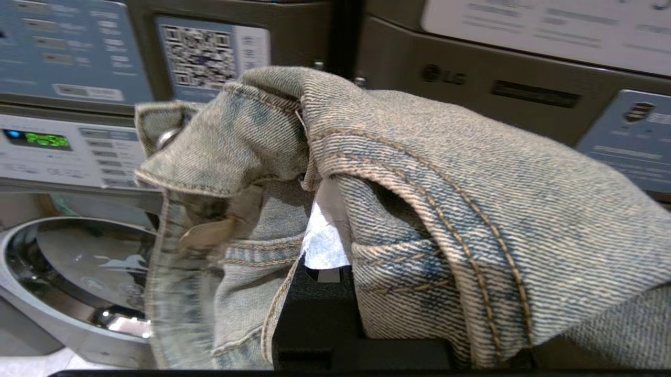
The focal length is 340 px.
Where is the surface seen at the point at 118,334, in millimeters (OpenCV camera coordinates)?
(-517, 344, 805)

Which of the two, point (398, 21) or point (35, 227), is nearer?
point (398, 21)

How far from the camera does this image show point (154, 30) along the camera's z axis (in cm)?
30.7

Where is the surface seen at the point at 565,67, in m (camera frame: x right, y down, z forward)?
(0.188, -0.101, 0.282)

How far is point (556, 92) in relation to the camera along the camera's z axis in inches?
11.75

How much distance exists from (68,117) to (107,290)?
0.473 meters

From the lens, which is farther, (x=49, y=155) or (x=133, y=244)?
(x=133, y=244)

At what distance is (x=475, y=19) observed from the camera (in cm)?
26.8

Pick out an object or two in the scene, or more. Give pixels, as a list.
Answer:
- faded blue denim garment [445,173]

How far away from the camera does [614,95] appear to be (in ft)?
0.961

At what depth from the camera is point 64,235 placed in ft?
1.877

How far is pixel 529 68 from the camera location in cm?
28.8

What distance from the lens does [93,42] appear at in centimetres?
31.1

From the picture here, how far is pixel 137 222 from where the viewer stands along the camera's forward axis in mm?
524

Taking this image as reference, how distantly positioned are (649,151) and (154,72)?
0.485 m

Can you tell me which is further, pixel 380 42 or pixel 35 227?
pixel 35 227

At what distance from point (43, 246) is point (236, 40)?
56.3 cm

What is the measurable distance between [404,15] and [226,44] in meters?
0.163
